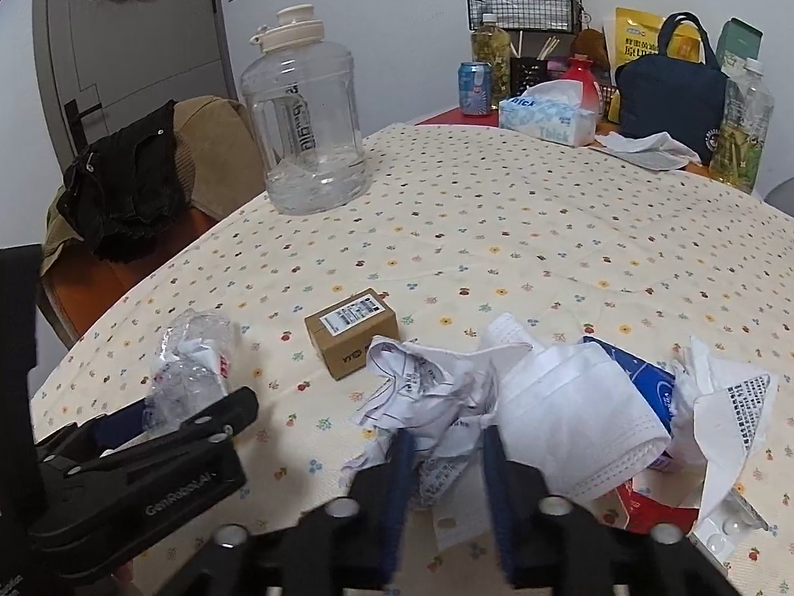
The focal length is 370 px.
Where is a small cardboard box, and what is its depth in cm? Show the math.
Location: (352, 331)
Edges: (318, 351), (394, 312)
Apparent span = √((394 − 318)² + (351 − 312)²) = 85 px
Physical span ≈ 4.6 cm
Depth = focal length × physical span ÷ apparent span = 370 × 4.6 ÷ 85 = 20.0 cm
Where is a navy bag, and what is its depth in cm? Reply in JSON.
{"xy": [668, 100], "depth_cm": 44.8}
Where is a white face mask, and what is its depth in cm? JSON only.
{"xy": [578, 411], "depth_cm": 13.4}
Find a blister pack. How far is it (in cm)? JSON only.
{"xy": [723, 532], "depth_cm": 12.7}
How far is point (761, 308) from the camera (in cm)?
23.4
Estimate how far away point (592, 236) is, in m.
0.300
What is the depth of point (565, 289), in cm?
25.1
